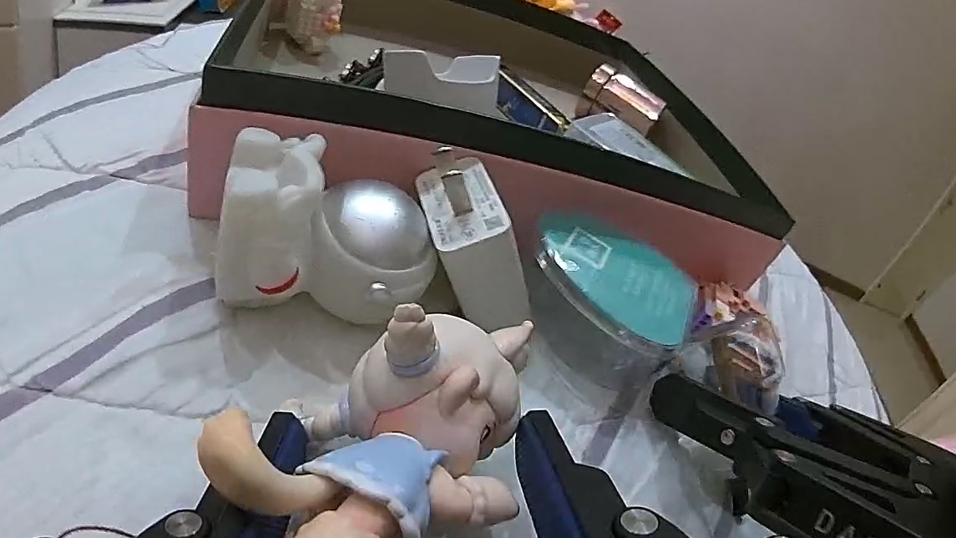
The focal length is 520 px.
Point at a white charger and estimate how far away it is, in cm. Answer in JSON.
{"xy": [476, 251], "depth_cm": 14.7}
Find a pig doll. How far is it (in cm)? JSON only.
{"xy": [401, 434], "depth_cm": 9.8}
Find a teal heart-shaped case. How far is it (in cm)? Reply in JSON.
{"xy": [618, 284], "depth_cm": 16.8}
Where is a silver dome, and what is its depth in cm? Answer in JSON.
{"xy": [376, 242], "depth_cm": 14.5}
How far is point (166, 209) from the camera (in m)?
0.17
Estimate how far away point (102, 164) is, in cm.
17.6
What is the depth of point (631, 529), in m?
0.07
